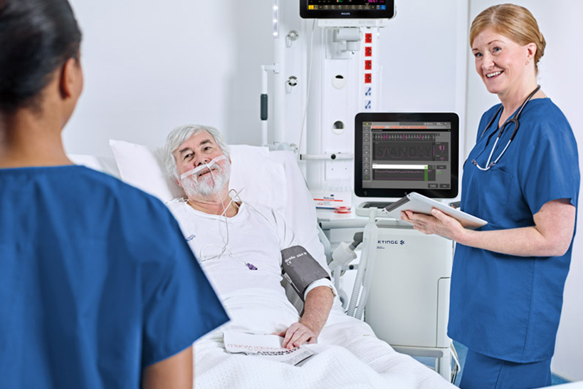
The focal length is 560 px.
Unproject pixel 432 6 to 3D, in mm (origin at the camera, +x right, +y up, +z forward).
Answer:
(748, 995, 2973)

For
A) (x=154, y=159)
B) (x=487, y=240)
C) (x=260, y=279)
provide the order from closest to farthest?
1. (x=487, y=240)
2. (x=260, y=279)
3. (x=154, y=159)

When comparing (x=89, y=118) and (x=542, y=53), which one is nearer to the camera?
(x=542, y=53)

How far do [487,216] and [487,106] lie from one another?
1.70 m

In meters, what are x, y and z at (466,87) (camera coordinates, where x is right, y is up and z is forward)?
(0.99, 0.60, 3.16)

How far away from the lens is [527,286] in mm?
1378

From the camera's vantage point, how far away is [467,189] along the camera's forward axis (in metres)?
1.55

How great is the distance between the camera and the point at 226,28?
277 centimetres

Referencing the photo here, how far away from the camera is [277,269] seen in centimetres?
194

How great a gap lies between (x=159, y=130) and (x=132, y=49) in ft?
1.34

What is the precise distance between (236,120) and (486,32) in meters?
1.58

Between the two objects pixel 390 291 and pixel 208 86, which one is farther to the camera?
pixel 208 86

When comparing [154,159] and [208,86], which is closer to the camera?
[154,159]

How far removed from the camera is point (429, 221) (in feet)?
5.03

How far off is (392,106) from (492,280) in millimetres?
1730

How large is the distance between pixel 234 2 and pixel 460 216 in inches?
71.9

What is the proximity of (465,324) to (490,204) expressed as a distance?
329 millimetres

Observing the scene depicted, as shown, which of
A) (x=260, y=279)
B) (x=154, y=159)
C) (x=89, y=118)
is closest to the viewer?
(x=260, y=279)

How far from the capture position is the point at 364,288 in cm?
201

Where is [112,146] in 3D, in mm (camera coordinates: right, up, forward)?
(-718, 192, 2263)

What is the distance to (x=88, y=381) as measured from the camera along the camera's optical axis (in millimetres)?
607

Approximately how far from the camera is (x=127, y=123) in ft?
9.00

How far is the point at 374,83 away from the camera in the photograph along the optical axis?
253cm
